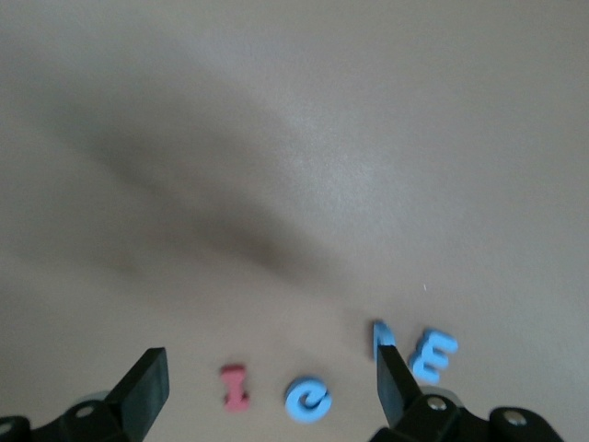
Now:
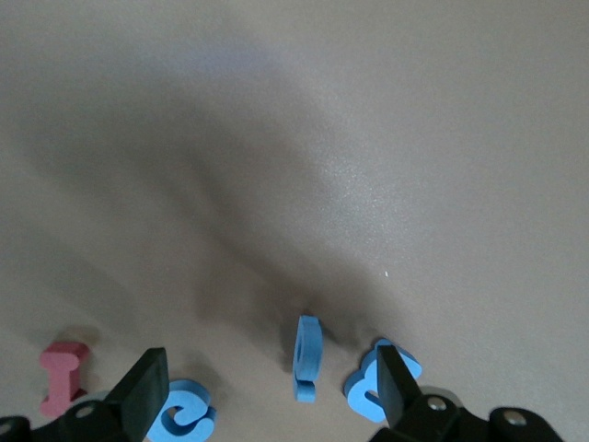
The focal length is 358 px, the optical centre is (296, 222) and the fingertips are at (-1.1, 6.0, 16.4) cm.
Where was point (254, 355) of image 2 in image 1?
[349, 353]
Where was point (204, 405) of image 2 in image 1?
[323, 389]
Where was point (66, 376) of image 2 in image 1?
[237, 385]
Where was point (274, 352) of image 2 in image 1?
[361, 348]
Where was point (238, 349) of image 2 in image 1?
[339, 350]
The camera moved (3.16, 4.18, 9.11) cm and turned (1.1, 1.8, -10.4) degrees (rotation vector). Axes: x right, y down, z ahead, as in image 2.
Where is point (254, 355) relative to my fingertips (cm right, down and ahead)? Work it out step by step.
In image 1: (349, 353)
Lens distortion: small
Without the rotation = (349, 353) rotated by (-1.1, -1.8, 10.4) degrees = (313, 367)
Parallax in x = 313 - 254 = 59 px
Pixels from centre = 313 - 296 = 17 px
Depth = (focal length * move right - pixels from centre * move ahead) / parallax = (358 * 3.16 - 17 * 9.11) / 59 = (1131.28 - 154.87) / 59 = 976.41 / 59 = 16.5 cm
Right of the camera = (x - centre x) * depth / focal length = (254 - 296) * 16.5 / 358 = -1.9 cm
Down from the camera = (y - centre y) * depth / focal length = (355 - 222) * 16.5 / 358 = 6.1 cm
From the fingertips = (right, down, depth) - fingertips = (-1.9, 6.1, 16.5) - (-1.1, 6.0, 16.4) = (-0.8, 0.1, 0.1) cm
Between the fingers? yes
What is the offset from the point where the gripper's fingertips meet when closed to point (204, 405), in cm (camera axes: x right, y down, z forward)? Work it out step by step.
In image 1: (323, 389)
Lens distortion: small
Without the rotation = (323, 389) rotated by (-1.1, -1.8, 10.4) degrees = (281, 398)
Parallax in x = 281 - 204 = 77 px
Pixels from centre = 281 - 296 = -15 px
Depth = (focal length * move right - pixels from centre * move ahead) / parallax = (358 * 3.16 - (-15) * 9.11) / 77 = (1131.28 - (-136.65)) / 77 = 1267.93 / 77 = 16.5 cm
Right of the camera = (x - centre x) * depth / focal length = (204 - 296) * 16.5 / 358 = -4.2 cm
Down from the camera = (y - centre y) * depth / focal length = (405 - 222) * 16.5 / 358 = 8.4 cm
From the fingertips = (right, down, depth) - fingertips = (-4.2, 8.4, 16.5) - (-1.1, 6.0, 16.4) = (-3.1, 2.4, 0.1) cm
Between the fingers? no
